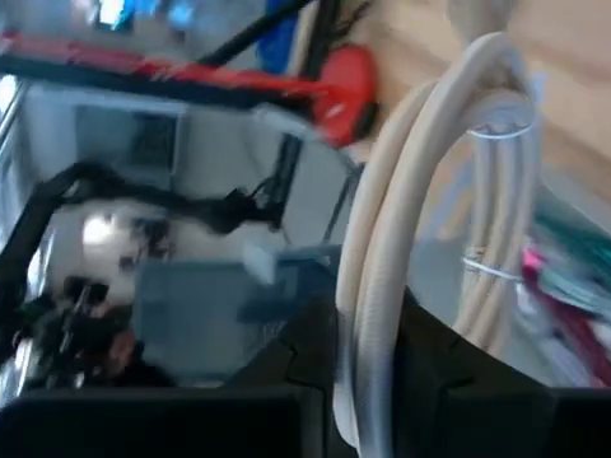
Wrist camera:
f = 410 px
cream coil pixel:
(362, 333)
